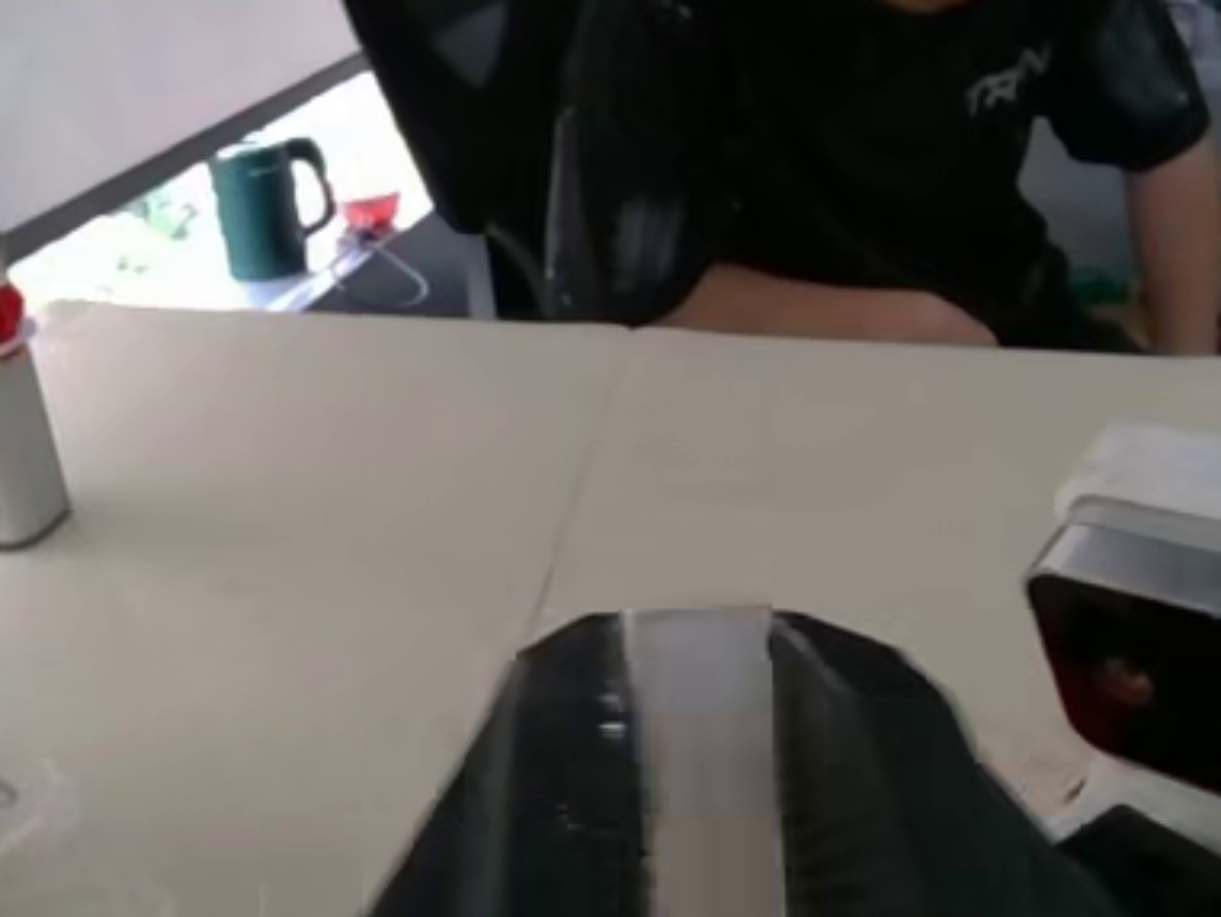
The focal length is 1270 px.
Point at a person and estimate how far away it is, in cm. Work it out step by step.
Pixel: (889, 78)
Opposite edges: (571, 46), (1192, 73)
Apparent span = √((1192 - 571)² + (73 - 46)²) = 622 px
Actual span ≈ 48.0 cm
Depth = focal length · actual span / apparent span = 1270 · 48.0 / 622 = 98.0 cm
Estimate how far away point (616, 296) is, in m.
0.917
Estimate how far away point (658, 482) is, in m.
0.597
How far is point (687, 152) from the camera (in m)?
0.892
